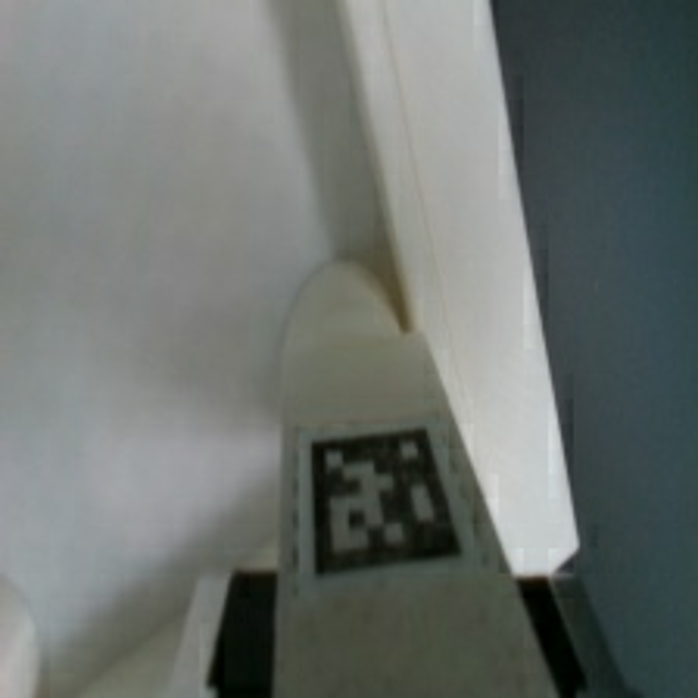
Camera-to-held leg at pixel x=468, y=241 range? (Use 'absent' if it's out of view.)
0.108 metres
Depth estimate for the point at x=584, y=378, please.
0.151 metres
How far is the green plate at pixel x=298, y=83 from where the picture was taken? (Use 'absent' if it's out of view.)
absent
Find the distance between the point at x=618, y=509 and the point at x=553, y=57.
0.085 metres
